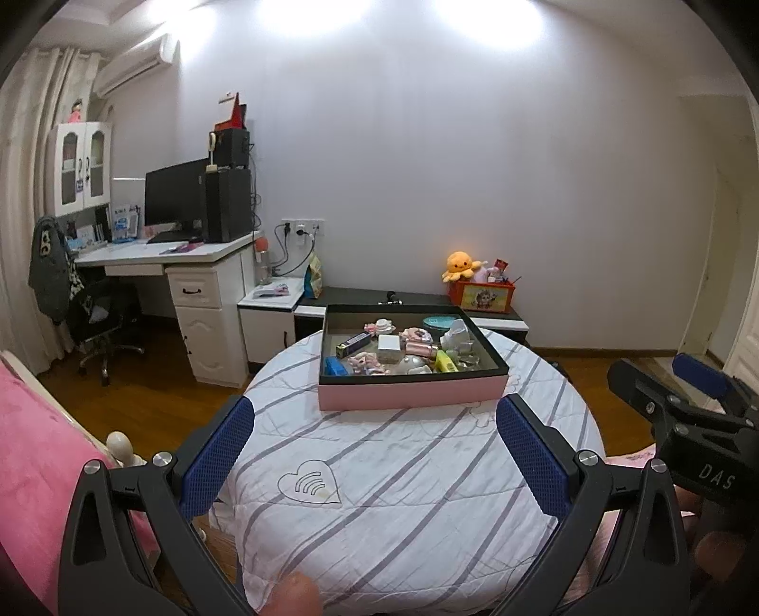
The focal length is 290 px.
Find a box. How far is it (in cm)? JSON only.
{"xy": [349, 392], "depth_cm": 37.9}
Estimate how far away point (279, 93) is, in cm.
123.6
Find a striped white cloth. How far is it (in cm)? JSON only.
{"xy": [404, 510], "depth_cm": 24.9}
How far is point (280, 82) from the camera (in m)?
1.207
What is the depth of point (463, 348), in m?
0.504
